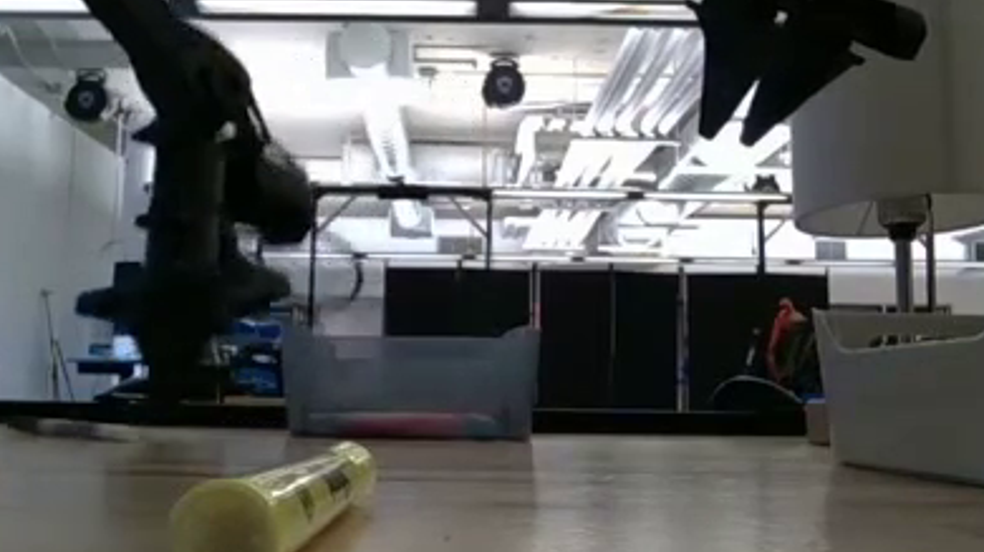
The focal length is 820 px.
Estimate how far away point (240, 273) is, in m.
0.551
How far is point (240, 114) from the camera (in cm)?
64.0
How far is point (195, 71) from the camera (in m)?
0.622
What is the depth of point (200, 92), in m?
0.624
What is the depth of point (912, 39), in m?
0.480
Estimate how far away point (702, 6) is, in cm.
45.2
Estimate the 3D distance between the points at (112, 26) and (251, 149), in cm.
13.2
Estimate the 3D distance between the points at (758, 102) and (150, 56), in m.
0.433
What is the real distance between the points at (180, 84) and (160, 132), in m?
0.040
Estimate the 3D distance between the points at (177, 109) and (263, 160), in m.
0.079
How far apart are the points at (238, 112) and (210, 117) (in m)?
0.021
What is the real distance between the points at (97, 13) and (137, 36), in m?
0.034
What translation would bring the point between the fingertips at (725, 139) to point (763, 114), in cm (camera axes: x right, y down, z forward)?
2.2, -1.4, -0.4
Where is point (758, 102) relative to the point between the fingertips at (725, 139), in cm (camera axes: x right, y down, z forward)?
2.0, -2.3, 0.1
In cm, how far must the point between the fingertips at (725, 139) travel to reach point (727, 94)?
4.0
